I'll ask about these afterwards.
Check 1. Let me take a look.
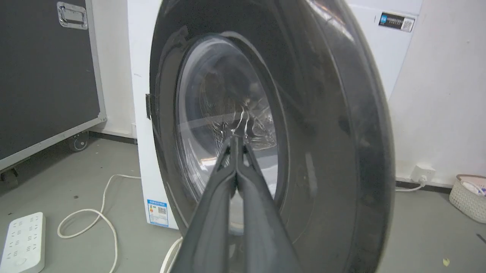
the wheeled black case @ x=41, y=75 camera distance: 76.5 centimetres
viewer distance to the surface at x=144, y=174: 55.9 centimetres
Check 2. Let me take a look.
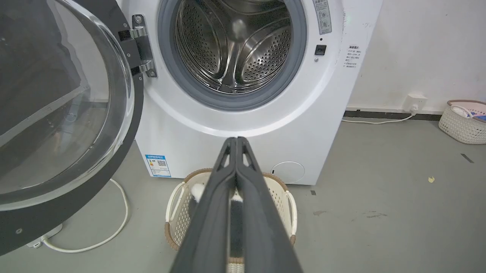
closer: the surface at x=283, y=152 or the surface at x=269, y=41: The surface at x=283, y=152
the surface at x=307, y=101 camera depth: 48.1 centimetres
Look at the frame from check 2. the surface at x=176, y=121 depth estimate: 52.8 centimetres
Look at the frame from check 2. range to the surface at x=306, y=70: 44.3 centimetres
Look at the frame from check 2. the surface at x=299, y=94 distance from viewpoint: 47.7 centimetres
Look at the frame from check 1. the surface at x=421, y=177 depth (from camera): 95.7 centimetres
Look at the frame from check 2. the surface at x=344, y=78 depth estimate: 42.8 centimetres
